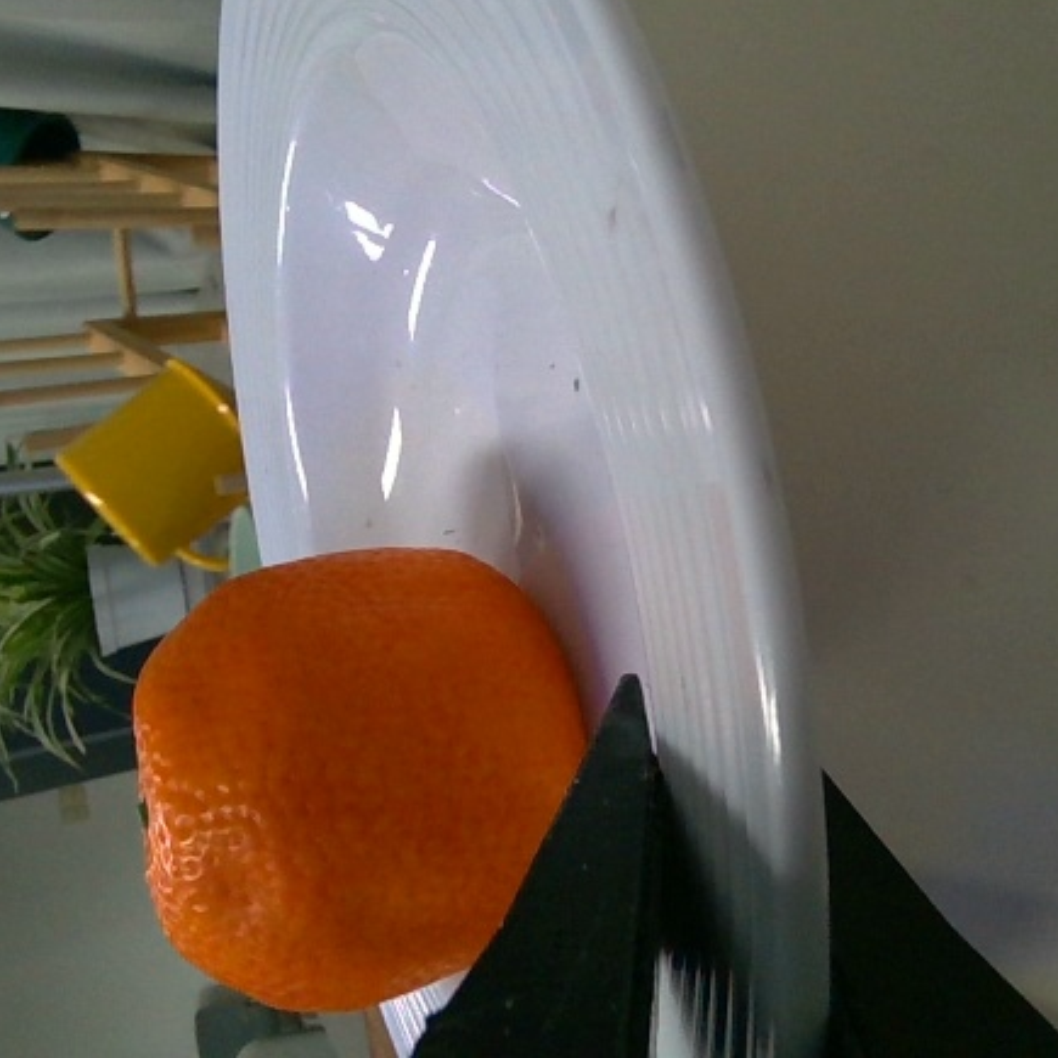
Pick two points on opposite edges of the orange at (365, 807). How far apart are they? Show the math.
True size ≈ 6.5 cm
Edges: (345, 552), (381, 998)
Apparent size = √((381 − 345)² + (998 − 552)²) = 447 px
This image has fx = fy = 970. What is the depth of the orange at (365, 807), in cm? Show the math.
Distance from the camera = focal length × true size ÷ apparent size = 970 × 6.5 ÷ 447 = 14.1 cm
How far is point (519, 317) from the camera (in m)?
0.155
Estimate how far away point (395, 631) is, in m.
0.140
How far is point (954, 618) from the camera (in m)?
0.113
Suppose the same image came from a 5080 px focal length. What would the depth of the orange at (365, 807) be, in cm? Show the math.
Distance from the camera = focal length × true size ÷ apparent size = 5080 × 6.5 ÷ 447 = 73.9 cm
